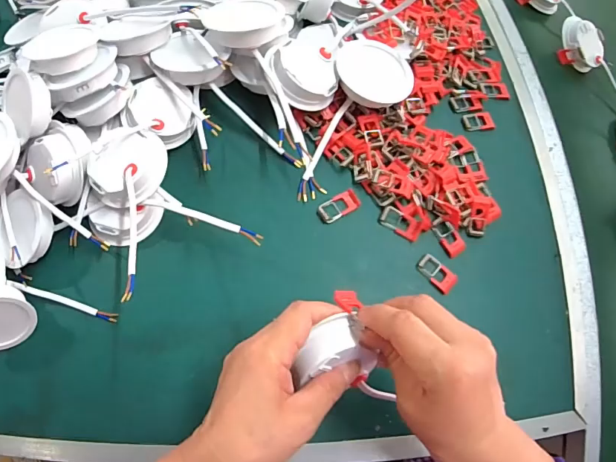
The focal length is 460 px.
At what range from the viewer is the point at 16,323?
327mm

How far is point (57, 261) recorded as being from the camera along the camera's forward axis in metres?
0.370

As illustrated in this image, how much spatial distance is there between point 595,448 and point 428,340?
312 mm

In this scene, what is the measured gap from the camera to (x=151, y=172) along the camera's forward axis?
0.357 m

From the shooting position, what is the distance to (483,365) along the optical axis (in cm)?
22.6

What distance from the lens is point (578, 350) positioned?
380mm

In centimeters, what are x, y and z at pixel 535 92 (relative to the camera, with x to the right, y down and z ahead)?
(27.1, -16.6, 47.2)

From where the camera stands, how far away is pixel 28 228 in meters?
0.341

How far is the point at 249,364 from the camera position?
9.67 inches

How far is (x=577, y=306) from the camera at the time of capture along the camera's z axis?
394 mm

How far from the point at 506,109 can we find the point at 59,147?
1.452 feet

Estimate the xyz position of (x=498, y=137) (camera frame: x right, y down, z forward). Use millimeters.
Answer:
(201, -101, 443)

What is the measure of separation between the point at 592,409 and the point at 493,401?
24.0cm

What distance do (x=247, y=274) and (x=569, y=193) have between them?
0.350 m

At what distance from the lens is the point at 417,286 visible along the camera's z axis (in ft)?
1.267

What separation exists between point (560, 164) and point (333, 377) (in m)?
0.355

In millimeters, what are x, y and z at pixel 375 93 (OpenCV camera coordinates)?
(64, -124, 398)
